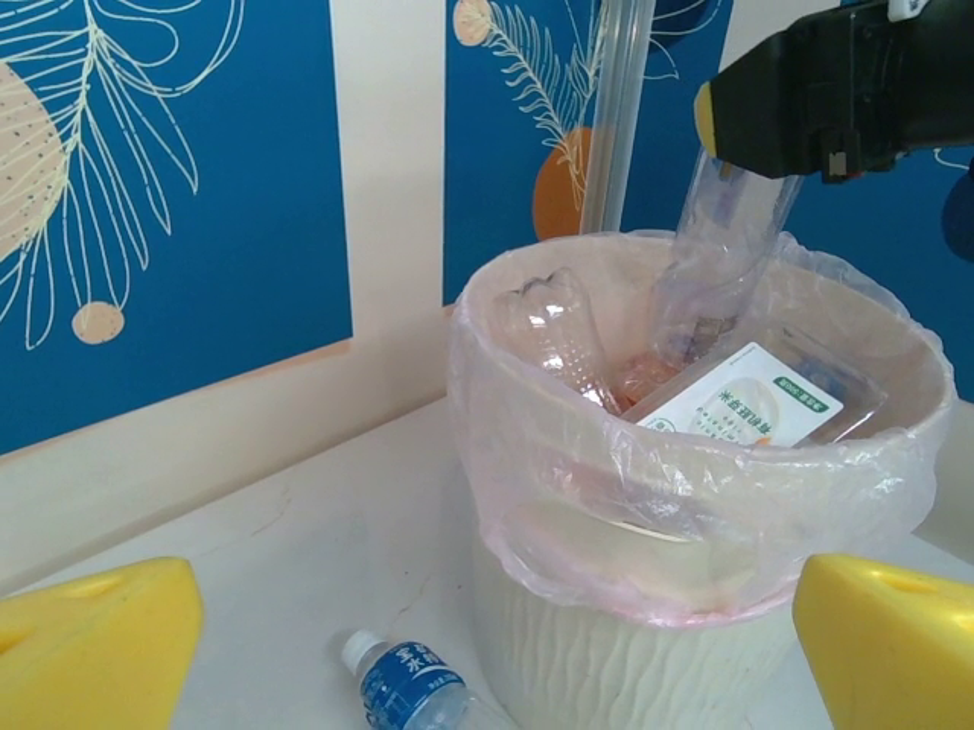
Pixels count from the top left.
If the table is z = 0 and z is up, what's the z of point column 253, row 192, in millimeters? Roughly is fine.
296 millimetres.
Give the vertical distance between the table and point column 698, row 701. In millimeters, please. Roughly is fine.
119 millimetres.
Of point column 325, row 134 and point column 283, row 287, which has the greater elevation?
Point column 325, row 134.
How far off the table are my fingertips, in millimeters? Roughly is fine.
362 millimetres.
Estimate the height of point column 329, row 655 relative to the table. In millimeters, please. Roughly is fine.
0 millimetres.
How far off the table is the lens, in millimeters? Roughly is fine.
440 millimetres.
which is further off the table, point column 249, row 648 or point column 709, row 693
Point column 709, row 693.
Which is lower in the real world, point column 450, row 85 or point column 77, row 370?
Point column 77, row 370.
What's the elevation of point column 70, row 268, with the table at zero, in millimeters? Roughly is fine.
261 millimetres.
